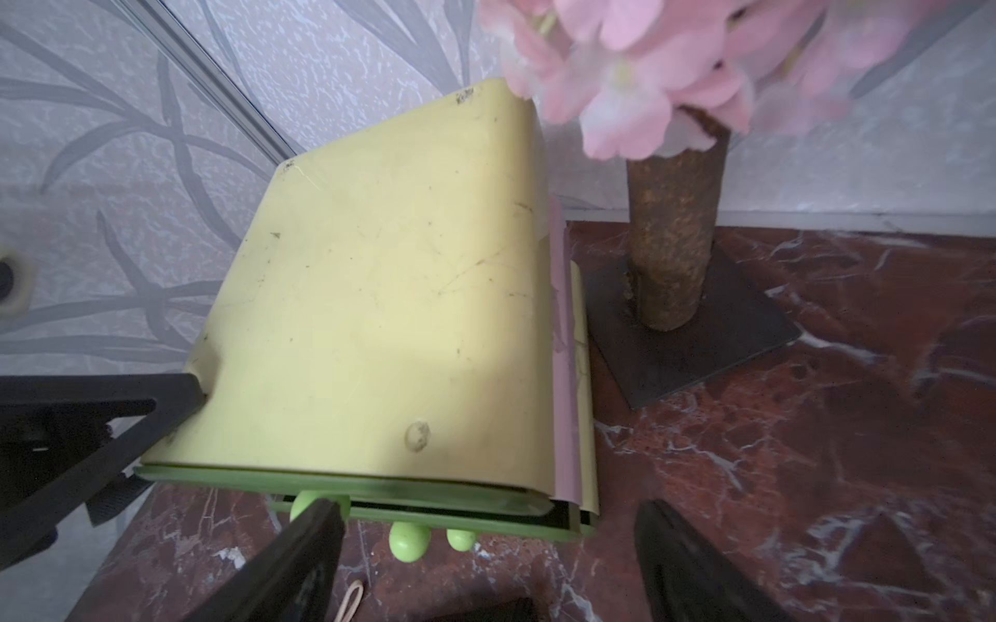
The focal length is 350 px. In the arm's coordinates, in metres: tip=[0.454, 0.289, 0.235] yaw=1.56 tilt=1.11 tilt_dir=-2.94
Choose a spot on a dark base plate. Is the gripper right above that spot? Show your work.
Dark base plate: pixel (701, 344)
Going straight down, the gripper lands at: (499, 516)
Error right in the image ≈ 0.108 m
Error up in the image ≈ 0.141 m
Image right, in the arm's axes = (cos(yaw), sin(yaw)) = (cos(1.56), sin(1.56)) = (0.011, 1.000)
Image up, in the arm's axes = (-sin(yaw), cos(yaw)) = (-1.000, 0.011)
Move = error right × image right + error up × image up = 0.108 × (0.011, 1.000) + 0.141 × (-1.000, 0.011) = (-0.140, 0.110) m
New position = tip + move = (0.454, 0.289) + (-0.140, 0.110) = (0.314, 0.399) m
Distance to move = √((-0.140)² + 0.110²) = 0.178 m
Lined up (within 0.02 m)? 0.178 ≥ 0.02, so no
